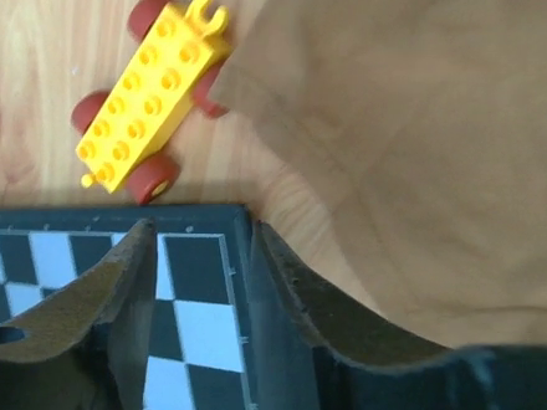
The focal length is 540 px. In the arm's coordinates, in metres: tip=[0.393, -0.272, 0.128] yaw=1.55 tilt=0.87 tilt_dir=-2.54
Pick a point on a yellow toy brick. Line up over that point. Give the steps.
Yellow toy brick: at (127, 119)
Going straight down, the gripper lands at: (342, 168)
Error right in the picture ≈ -0.095 m
Error up in the picture ≈ 0.016 m
Picture right, in the arm's axes = (cos(yaw), sin(yaw)) = (cos(1.55), sin(1.55)) = (0.021, 1.000)
Picture up, in the arm's axes = (-sin(yaw), cos(yaw)) = (-1.000, 0.021)
Move = error right × picture right + error up × picture up = -0.095 × (0.021, 1.000) + 0.016 × (-1.000, 0.021) = (-0.018, -0.095) m
New position = tip + move = (0.393, -0.272) + (-0.018, -0.095) = (0.375, -0.367) m
Length of the move = √((-0.018)² + (-0.095)²) = 0.097 m
Lined up already (within 0.02 m)? 0.097 ≥ 0.02, so no
